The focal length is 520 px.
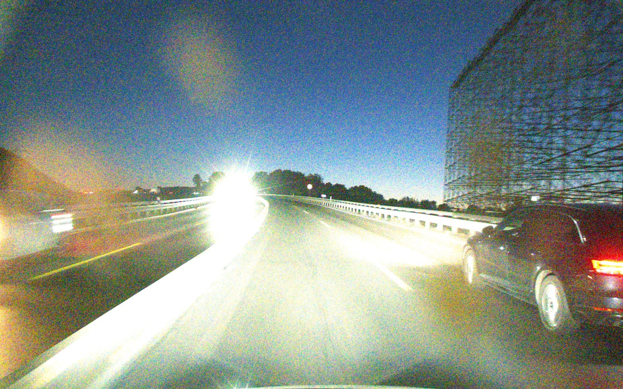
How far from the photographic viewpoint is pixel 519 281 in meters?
6.81

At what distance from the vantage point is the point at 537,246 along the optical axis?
6.49 meters

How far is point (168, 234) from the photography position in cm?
1938

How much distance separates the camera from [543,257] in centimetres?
635

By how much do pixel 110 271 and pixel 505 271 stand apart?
719 centimetres

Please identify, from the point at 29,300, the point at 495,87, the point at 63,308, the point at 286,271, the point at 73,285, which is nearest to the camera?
the point at 63,308

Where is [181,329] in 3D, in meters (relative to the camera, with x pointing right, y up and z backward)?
(-1.52, -1.49, -5.90)

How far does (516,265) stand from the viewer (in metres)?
7.07

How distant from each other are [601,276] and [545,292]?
119cm

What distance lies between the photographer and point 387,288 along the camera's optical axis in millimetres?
8623

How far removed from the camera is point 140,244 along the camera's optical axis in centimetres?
1552

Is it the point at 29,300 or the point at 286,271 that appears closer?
the point at 29,300

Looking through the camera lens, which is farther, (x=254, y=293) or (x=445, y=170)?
(x=445, y=170)

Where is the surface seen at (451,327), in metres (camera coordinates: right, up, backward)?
(1.62, -1.56, -6.30)

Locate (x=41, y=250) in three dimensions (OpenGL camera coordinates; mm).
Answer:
(-5747, -1175, -10939)

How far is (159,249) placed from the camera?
46.4 feet

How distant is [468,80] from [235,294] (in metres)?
53.8

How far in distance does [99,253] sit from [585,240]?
10901mm

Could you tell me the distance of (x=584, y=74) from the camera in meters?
28.9

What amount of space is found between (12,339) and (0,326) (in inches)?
28.3

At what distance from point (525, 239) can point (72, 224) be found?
33.2ft

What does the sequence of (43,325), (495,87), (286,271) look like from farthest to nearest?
1. (495,87)
2. (286,271)
3. (43,325)

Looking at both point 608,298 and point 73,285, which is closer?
point 608,298
